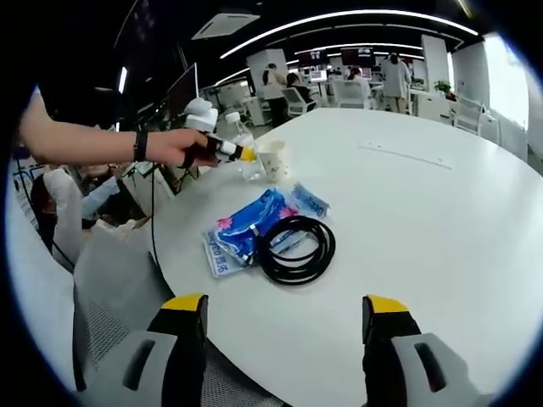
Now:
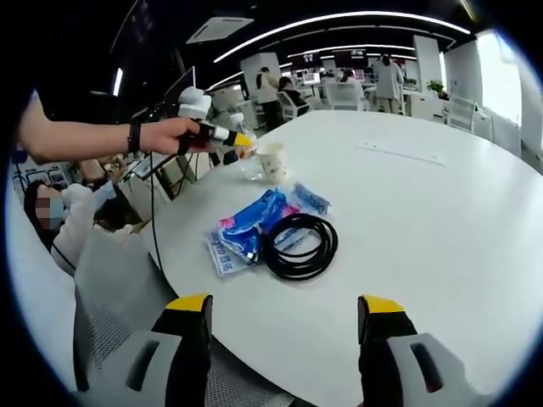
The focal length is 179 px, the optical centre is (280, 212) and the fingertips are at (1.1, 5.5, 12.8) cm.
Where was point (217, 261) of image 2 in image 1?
[213, 262]
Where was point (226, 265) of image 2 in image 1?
[222, 267]
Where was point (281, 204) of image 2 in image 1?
[279, 205]
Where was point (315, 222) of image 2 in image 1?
[313, 225]
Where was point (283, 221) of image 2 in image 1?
[281, 223]
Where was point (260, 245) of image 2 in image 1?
[256, 247]
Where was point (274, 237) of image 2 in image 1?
[270, 239]
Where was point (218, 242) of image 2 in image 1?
[214, 243]
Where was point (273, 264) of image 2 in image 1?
[268, 267]
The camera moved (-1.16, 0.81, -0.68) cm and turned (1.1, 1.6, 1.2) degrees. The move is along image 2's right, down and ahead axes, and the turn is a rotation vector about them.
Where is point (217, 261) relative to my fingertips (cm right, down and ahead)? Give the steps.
Match in image 1: (213, 262)
Lens distortion: small
With the camera's turn undone = (213, 262) rotated by (-1.1, -1.6, -1.2) degrees = (208, 268)
Disparity in x = 208 - 217 = -9 px, too small to triangulate
Estimated depth: about 25.7 cm
Right of the camera: about -9.7 cm
Down from the camera: about 7.6 cm
Offset = (right, down, depth) - fingertips = (-9.7, 7.6, 25.7) - (1.1, 5.5, 12.8) = (-10.8, 2.1, 12.9) cm
Would closing now pinch that exact spot? no
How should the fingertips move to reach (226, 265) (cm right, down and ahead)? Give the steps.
Match in image 1: (222, 267)
Lens distortion: small
With the camera's turn undone = (222, 267) rotated by (-1.1, -1.6, -1.2) degrees = (217, 273)
Disparity in x = 217 - 226 = -9 px, too small to triangulate
Estimated depth: about 25.5 cm
Right of the camera: about -8.2 cm
Down from the camera: about 8.1 cm
Offset = (right, down, depth) - fingertips = (-8.2, 8.1, 25.5) - (1.1, 5.5, 12.8) = (-9.3, 2.6, 12.7) cm
Would closing now pinch that exact spot? no
